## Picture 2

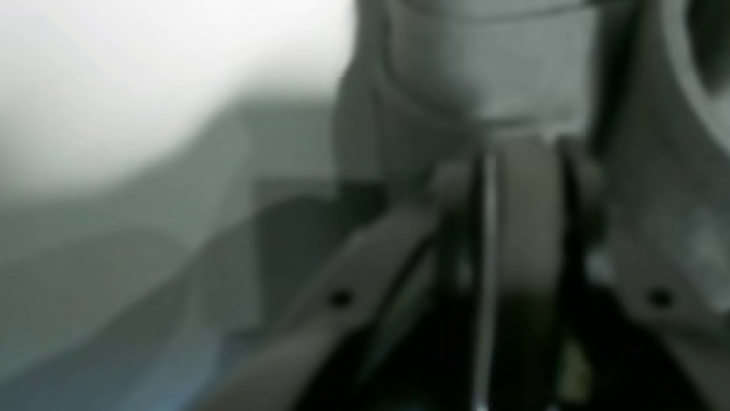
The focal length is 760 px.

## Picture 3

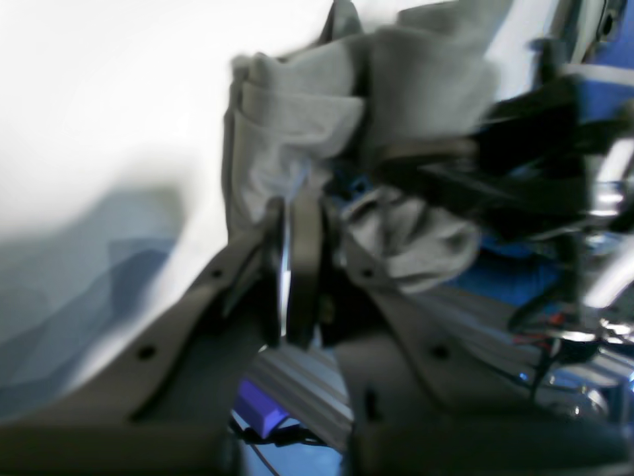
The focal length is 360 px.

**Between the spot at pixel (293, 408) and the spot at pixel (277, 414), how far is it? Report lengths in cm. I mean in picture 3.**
Close to 3.1 centimeters.

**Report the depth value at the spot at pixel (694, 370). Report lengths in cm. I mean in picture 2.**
I'd say 7.1 centimeters.

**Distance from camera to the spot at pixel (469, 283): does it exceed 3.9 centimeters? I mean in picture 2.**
Yes.

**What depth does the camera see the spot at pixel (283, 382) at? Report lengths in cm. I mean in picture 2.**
Somewhere near 7.9 centimeters.

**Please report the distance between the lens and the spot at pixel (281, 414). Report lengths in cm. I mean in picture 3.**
The camera is 42.3 centimeters from the spot at pixel (281, 414).

